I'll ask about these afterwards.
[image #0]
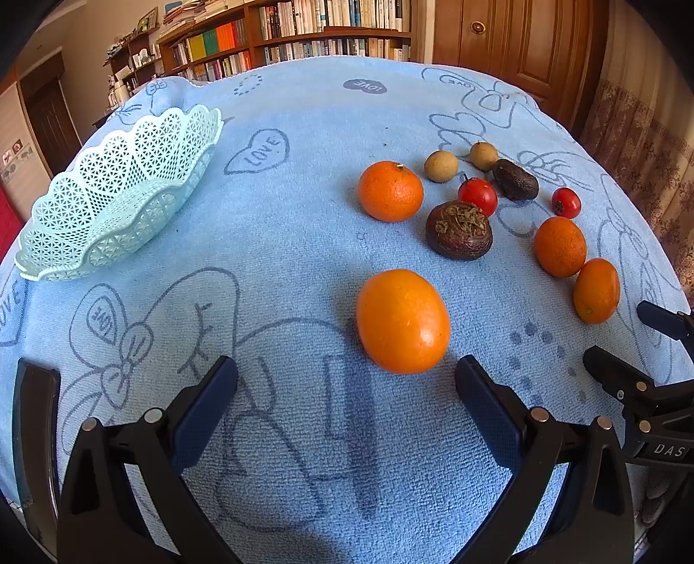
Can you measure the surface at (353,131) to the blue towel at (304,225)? 0.135 m
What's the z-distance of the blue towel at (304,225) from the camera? 0.159 m
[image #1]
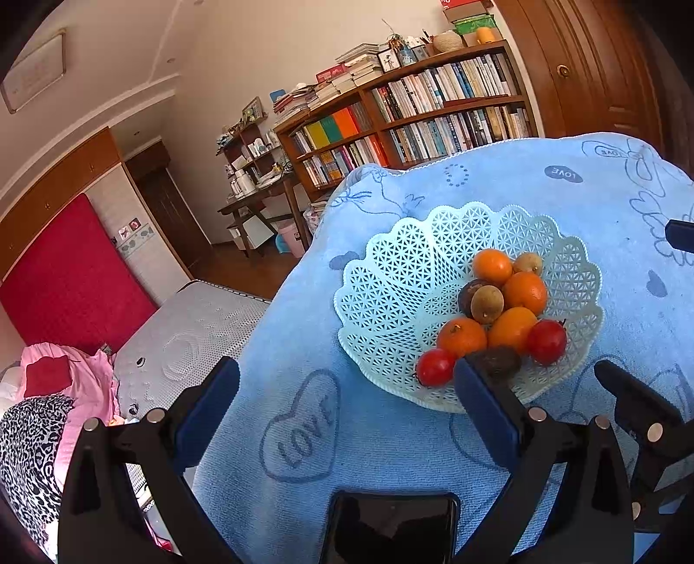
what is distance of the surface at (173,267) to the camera 2.959 m
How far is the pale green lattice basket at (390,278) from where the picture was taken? 0.258 m
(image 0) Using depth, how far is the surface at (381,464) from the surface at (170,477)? 0.074 m
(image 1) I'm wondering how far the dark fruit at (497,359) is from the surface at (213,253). 4.958 m
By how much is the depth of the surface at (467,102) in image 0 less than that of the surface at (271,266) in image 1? 2.328 m
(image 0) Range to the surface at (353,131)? 0.227 m
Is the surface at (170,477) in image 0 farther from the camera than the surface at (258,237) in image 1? no
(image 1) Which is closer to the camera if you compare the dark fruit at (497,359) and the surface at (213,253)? the dark fruit at (497,359)
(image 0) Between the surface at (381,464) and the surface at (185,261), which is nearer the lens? the surface at (381,464)
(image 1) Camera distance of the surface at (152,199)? 4.041 m
